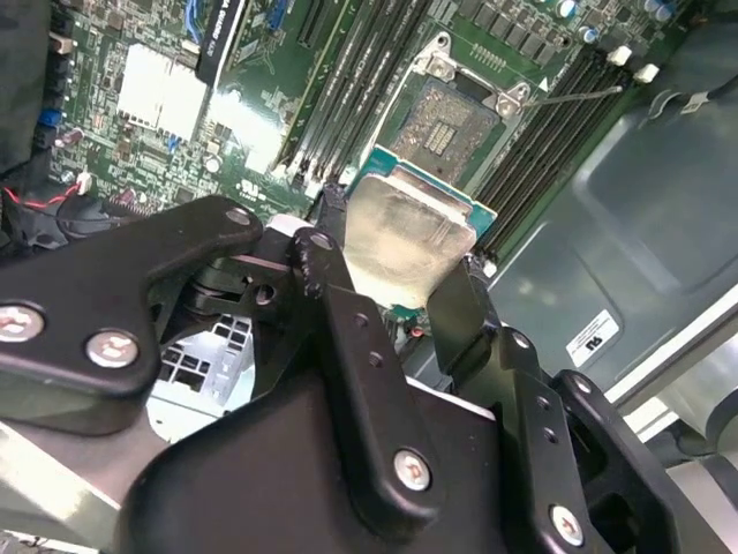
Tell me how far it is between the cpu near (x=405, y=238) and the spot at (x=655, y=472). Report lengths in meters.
0.087 meters.

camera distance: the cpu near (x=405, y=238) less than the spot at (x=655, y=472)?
No.

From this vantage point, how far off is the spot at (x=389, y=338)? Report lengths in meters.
0.086 meters.

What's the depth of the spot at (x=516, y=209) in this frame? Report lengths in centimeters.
31.1 centimeters.

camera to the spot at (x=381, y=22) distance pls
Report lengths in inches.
9.7 inches.

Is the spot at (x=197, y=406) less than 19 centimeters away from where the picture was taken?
No.

